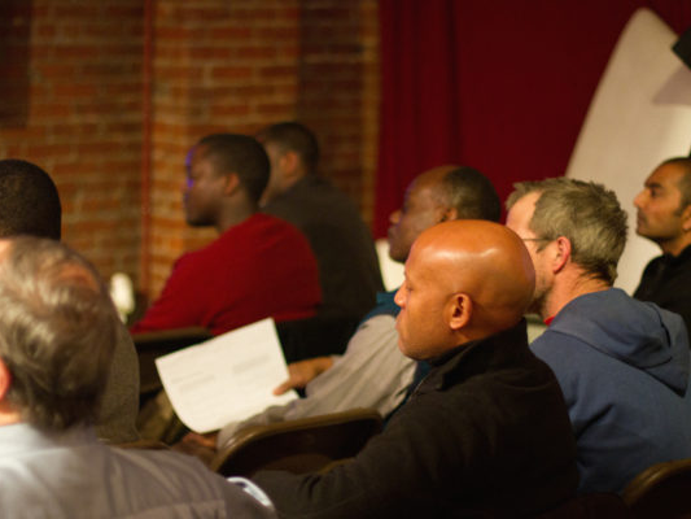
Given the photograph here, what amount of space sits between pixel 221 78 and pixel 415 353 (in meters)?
6.44

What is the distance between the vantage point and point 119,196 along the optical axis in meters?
10.7

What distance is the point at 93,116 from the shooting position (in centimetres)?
1040

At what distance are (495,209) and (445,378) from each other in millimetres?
2632

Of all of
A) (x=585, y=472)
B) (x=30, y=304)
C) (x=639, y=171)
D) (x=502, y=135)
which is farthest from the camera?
(x=502, y=135)

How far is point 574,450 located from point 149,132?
22.7ft

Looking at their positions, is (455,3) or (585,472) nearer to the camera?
(585,472)

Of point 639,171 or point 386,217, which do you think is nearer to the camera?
point 639,171

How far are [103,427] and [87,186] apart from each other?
6.06 m

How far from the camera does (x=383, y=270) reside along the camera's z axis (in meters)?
9.69

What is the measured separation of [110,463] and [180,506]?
105mm

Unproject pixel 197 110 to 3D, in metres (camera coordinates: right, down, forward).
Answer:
(-0.66, -0.67, 10.28)

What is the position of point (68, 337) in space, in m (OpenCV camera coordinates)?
(-0.31, 0.09, 2.59)

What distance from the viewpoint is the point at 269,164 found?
8.25 m

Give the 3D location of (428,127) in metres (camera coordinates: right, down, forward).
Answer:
(0.40, -0.63, 10.98)

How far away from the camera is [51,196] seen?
16.5 feet

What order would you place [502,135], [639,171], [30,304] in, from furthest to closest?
[502,135] > [639,171] > [30,304]

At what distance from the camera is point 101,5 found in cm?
1030

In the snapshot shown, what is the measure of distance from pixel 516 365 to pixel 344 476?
1.46ft

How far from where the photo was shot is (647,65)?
907cm

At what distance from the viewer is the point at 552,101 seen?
33.3ft

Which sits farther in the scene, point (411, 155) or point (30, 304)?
point (411, 155)

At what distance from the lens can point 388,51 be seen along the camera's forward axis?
11174 mm
